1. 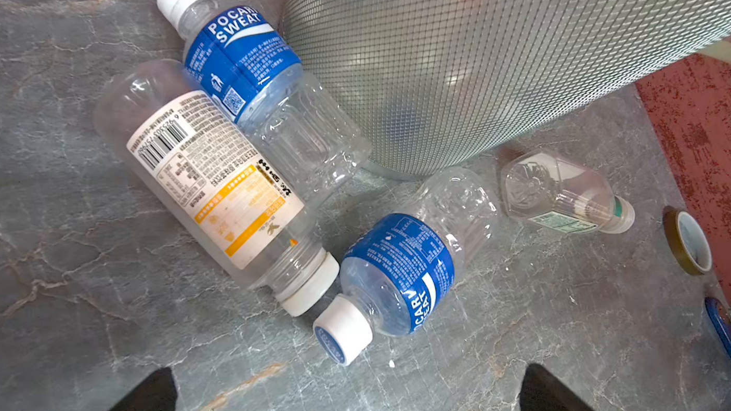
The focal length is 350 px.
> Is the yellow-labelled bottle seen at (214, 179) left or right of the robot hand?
left
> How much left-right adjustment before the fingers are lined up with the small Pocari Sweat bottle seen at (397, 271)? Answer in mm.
right 31
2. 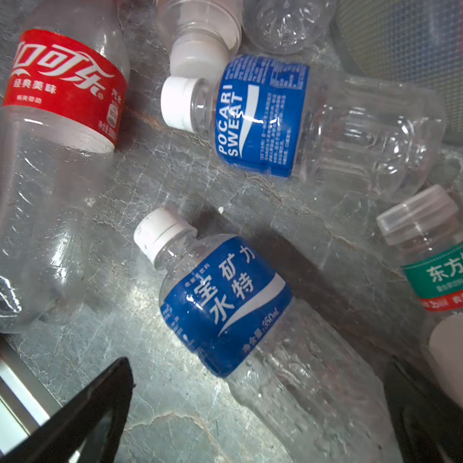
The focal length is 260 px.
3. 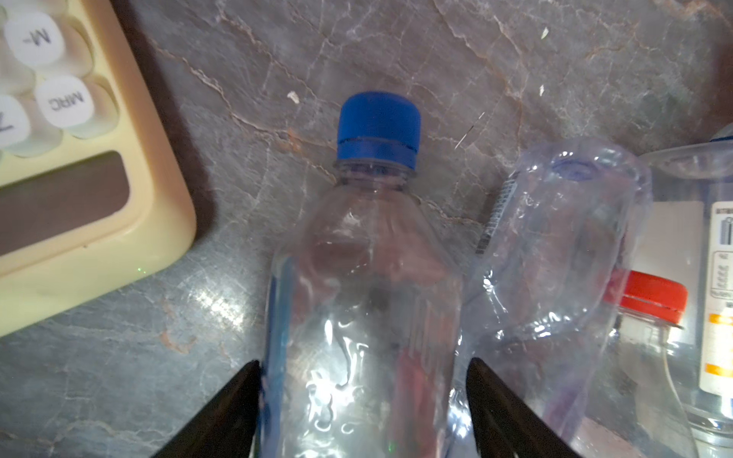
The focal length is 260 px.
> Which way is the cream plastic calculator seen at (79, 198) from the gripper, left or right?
left
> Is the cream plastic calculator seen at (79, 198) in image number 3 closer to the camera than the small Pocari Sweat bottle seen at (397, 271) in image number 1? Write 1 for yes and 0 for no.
1
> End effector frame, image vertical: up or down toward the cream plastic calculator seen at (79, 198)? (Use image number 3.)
up
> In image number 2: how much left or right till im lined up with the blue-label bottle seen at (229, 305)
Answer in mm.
left 11
